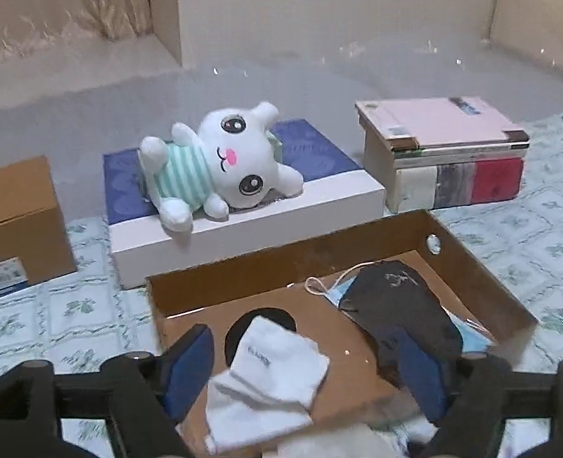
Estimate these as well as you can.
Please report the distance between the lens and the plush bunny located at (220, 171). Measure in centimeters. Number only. 53.4
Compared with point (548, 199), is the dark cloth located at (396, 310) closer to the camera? yep
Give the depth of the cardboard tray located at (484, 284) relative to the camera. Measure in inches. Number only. 18.4
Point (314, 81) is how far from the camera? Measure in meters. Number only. 1.147
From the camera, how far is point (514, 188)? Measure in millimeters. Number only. 679
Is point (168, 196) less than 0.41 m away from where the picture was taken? nope
